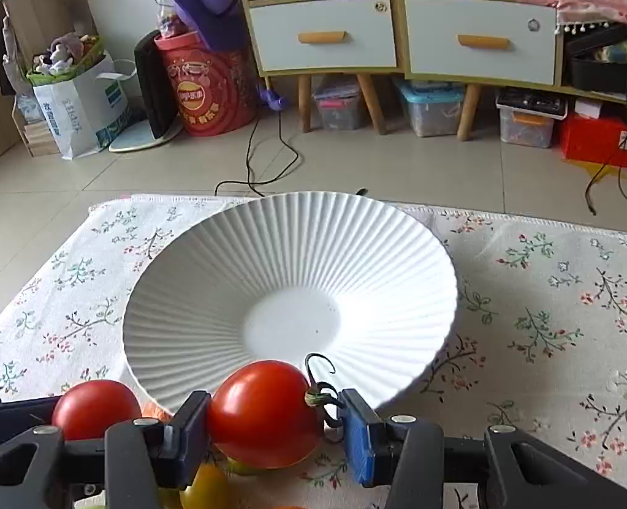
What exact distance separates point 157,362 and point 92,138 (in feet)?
4.799

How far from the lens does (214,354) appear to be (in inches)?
10.75

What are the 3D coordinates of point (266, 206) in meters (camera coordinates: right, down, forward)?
(-0.036, -0.038, 0.354)

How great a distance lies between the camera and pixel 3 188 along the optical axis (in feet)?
4.760

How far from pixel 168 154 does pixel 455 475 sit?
138.0cm

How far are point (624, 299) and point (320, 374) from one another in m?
0.235

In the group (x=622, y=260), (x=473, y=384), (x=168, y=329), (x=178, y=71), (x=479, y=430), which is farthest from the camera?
(x=178, y=71)

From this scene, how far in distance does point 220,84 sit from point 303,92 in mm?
265

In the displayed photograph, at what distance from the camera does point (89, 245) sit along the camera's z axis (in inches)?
16.69

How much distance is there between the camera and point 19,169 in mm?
1555

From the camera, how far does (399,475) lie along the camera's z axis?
7.2cm

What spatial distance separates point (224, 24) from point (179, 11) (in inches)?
5.30

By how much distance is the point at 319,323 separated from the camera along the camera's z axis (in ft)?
0.977

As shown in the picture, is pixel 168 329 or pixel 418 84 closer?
pixel 168 329

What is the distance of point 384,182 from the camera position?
41.26 inches

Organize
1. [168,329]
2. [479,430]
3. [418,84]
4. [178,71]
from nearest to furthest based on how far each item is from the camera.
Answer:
[479,430] → [168,329] → [418,84] → [178,71]

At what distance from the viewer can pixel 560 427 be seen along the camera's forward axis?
0.725ft

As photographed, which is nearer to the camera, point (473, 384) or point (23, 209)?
point (473, 384)

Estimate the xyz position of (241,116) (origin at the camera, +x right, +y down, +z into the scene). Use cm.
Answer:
(-21.5, -43.1, 135.7)

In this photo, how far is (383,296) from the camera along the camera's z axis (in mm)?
290

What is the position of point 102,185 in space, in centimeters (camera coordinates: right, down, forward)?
(-63.4, -22.1, 127.4)

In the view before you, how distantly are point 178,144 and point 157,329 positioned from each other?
120.8cm

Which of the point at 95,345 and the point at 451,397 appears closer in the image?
the point at 451,397
